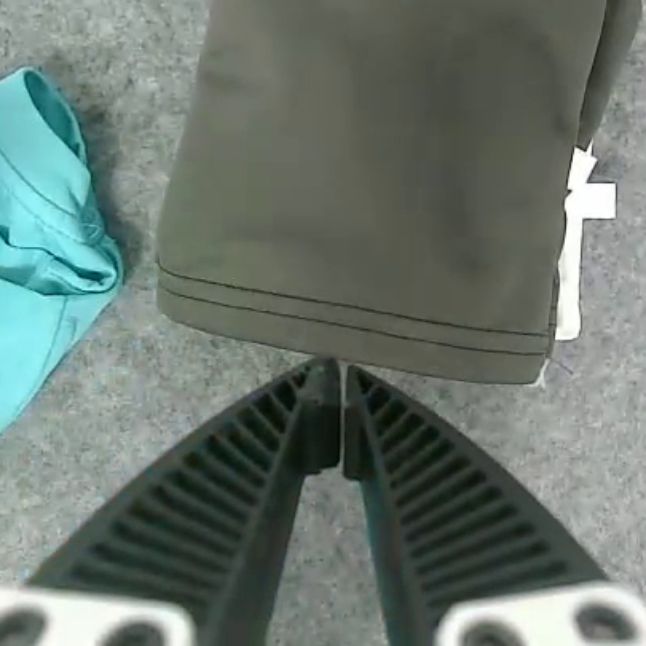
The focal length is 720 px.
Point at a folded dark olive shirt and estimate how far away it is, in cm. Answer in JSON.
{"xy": [389, 120], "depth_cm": 25.6}
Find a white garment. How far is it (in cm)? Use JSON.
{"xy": [576, 225], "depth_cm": 27.4}
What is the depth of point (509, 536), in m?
0.089
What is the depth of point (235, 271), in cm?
25.2
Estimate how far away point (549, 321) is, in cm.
26.3
